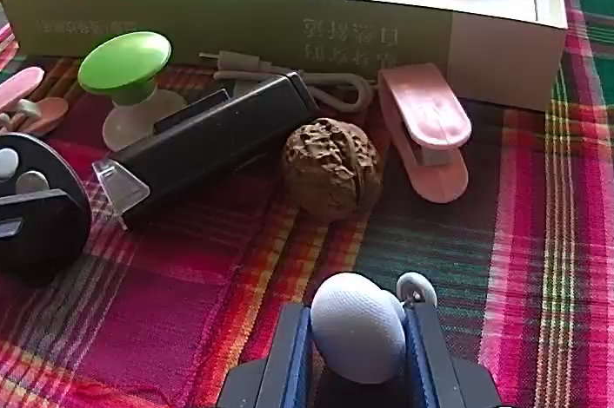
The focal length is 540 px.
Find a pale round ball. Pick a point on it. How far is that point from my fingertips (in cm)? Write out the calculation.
Where the fingertips would meet: pixel (355, 333), depth ≈ 12.9 cm
Pale round ball: pixel (357, 335), depth ≈ 10.8 cm
Ahead = object depth − fingertip depth = 10.8 − 12.9 = -2.1 cm
Right of the fingertips ≈ 0.0 cm
Down from the fingertips ≈ -0.5 cm
Straight-line distance = √(ahead² + right² + down²) = √((-2.1)² + 0.0² + (-0.5)²) = 2.2 cm
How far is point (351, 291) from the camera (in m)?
0.111
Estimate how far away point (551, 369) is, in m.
0.121
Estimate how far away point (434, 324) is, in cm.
11.0
